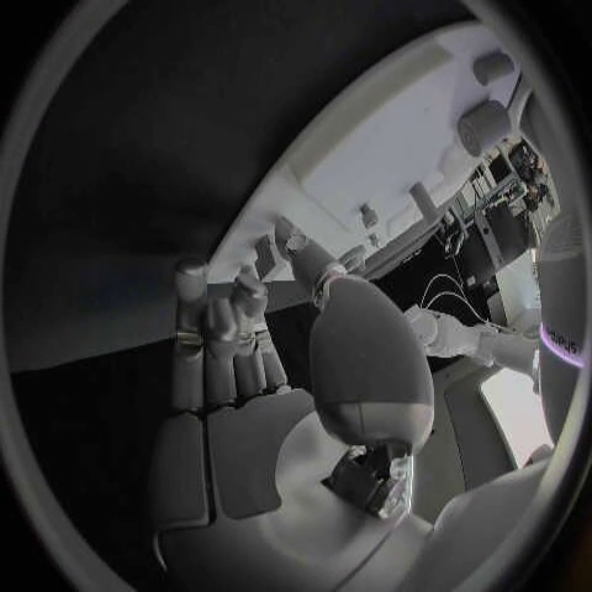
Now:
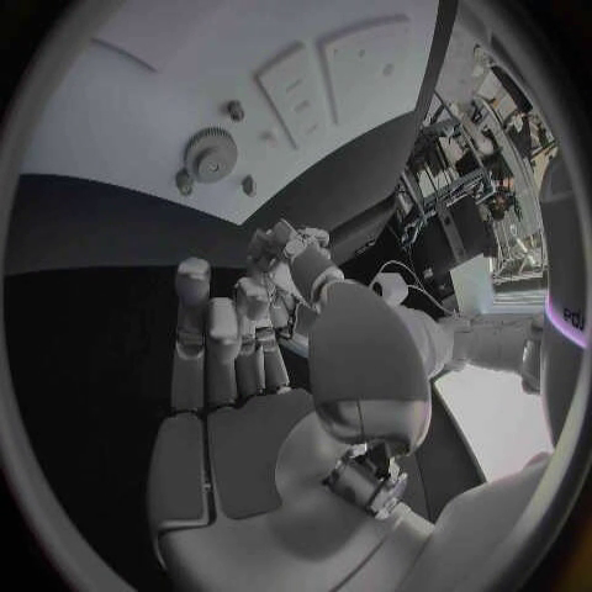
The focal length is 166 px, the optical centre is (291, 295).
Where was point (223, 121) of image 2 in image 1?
[364, 241]
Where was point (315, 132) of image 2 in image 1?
[402, 228]
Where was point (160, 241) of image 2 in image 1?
[290, 297]
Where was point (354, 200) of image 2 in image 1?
[410, 238]
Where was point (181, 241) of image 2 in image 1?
[301, 294]
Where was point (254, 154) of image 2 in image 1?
[368, 248]
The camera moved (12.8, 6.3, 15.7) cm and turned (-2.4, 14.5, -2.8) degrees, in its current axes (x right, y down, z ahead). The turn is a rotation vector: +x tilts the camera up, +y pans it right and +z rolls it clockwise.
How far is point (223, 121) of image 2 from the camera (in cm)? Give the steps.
Same point in image 1: (364, 241)
Lens distortion: too large to triangulate
Estimated depth: about 12.6 cm
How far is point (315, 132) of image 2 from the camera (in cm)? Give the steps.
Same point in image 1: (402, 228)
Lens distortion: too large to triangulate
Estimated depth: about 18.7 cm
